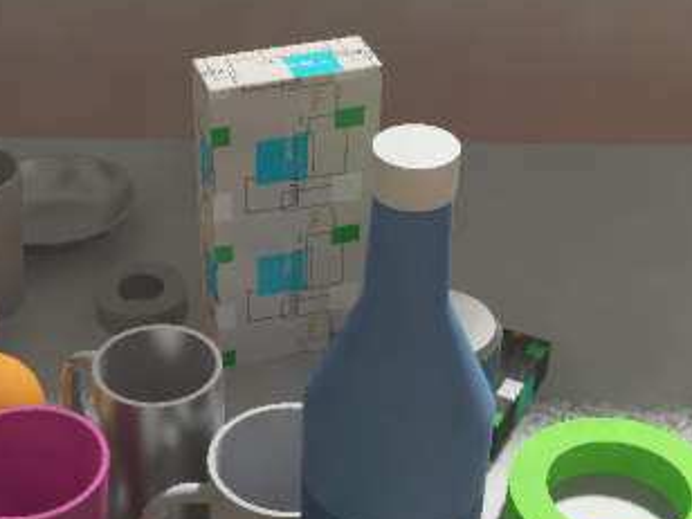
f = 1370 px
**Question:** the depth at the bottle @ [394, 475] in mm?
**Answer:** 517 mm

**Question:** Can you tell how far the point at [250, 162] is from the camera in mm?
**Answer:** 777 mm

**Question:** Find how much deeper the point at [52, 194] is than the point at [333, 288] in this image. (Unit: mm)
**Answer:** 158 mm

**Question:** What's the length of the vector from the point at [333, 288] to the bottle @ [394, 475] in mm?
**Answer:** 336 mm

